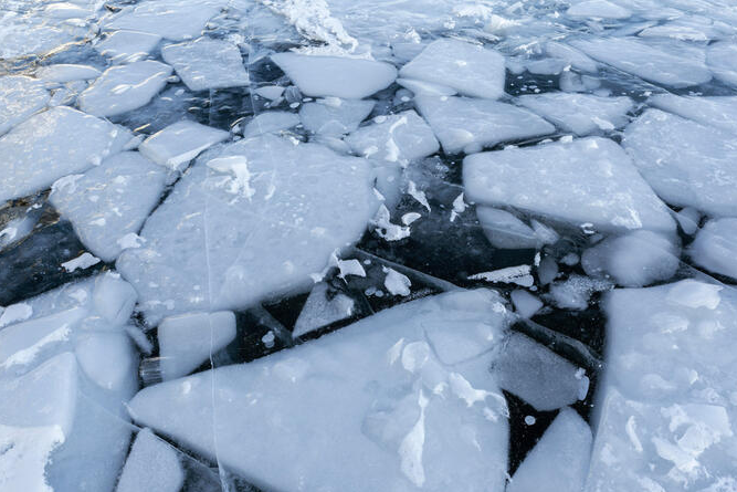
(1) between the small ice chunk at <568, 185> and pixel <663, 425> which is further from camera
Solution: The small ice chunk at <568, 185> is further away.
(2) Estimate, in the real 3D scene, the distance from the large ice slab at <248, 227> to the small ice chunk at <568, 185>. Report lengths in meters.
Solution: Roughly 1.25 meters.
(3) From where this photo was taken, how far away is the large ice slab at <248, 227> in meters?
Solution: I'd say 1.84 meters.
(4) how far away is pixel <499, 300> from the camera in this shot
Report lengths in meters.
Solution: 1.63 meters.
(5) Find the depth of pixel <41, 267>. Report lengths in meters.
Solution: 1.76 meters, roughly.
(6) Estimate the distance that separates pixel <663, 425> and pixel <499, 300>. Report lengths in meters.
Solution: ~0.57 meters
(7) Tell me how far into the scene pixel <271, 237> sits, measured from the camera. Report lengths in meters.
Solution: Close to 1.81 meters.
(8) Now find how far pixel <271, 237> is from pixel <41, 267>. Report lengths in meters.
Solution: That's roughly 0.80 meters.
